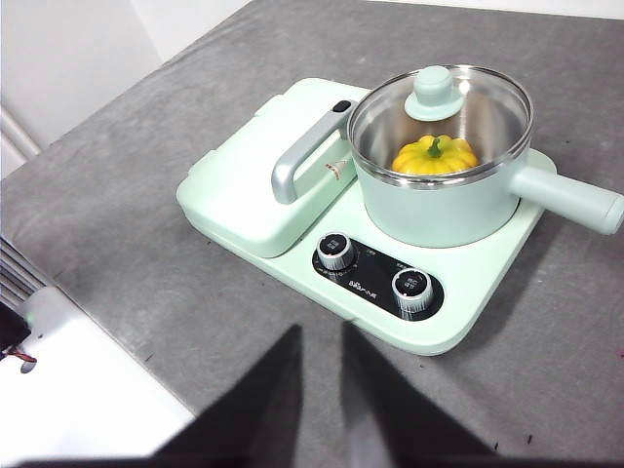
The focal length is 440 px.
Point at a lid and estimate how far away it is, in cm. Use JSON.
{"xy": [475, 104], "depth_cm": 40.8}
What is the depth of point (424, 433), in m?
0.07
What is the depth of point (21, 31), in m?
1.24
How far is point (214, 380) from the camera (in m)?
0.44
